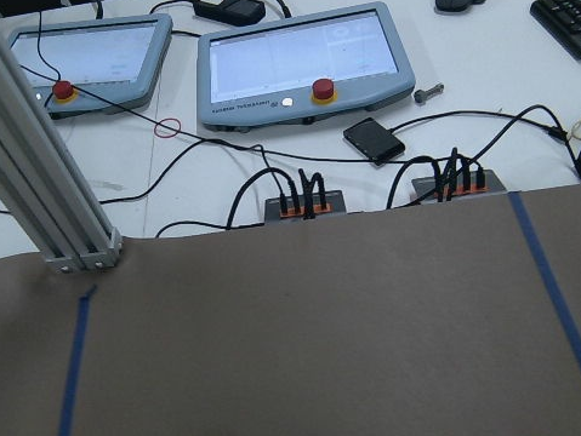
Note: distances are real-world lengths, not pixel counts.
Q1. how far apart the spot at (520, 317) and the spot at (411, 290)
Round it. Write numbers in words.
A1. nine centimetres

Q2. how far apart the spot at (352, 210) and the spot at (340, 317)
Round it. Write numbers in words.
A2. twenty-two centimetres

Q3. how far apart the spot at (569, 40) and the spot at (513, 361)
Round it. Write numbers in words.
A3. fifty-five centimetres

